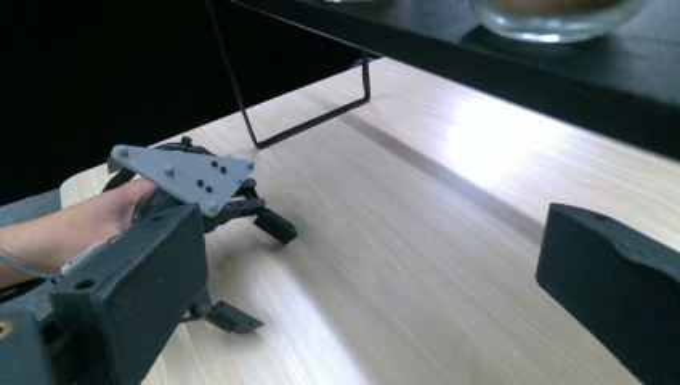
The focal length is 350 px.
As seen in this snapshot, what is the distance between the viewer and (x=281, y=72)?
1.445 metres

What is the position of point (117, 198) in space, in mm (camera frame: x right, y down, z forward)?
(-174, 5, 272)

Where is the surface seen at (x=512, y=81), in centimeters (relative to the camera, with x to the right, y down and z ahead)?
(6.1, -3.9, 12.2)

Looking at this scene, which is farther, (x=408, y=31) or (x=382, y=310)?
(x=382, y=310)

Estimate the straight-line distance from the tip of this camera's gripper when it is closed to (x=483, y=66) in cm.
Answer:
7.1

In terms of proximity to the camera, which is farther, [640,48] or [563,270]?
[640,48]

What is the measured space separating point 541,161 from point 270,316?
1.164ft

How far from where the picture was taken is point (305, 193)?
410mm

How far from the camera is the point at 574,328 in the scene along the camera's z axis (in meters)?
0.263

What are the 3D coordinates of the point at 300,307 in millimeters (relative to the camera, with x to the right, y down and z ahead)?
(-33, 98, 296)

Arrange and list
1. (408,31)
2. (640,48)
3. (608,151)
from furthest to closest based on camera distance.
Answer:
(608,151), (408,31), (640,48)

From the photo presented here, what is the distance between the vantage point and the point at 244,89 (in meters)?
1.419

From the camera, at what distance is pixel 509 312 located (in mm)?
278

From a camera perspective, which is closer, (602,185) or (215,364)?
(215,364)

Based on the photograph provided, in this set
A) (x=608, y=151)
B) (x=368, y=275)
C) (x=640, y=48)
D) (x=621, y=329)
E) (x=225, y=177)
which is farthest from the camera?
(x=608, y=151)

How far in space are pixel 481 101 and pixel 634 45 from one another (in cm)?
45.1

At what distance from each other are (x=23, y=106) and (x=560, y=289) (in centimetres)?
149.9

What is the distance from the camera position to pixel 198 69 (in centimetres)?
129.8

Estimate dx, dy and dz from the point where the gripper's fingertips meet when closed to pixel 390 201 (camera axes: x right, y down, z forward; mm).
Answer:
(48, 4, 275)

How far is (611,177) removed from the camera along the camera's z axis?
0.383 m

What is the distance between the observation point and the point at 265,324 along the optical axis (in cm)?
28.6

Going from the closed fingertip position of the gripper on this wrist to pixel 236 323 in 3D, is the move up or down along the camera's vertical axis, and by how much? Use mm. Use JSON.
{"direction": "down", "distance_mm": 92}

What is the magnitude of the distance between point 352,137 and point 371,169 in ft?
0.264

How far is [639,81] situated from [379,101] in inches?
19.07

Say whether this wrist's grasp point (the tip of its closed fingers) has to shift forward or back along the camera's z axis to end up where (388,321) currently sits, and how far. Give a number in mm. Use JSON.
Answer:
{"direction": "forward", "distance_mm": 167}

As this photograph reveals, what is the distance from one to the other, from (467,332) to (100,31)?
1.345 m

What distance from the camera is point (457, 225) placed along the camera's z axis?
0.351 meters
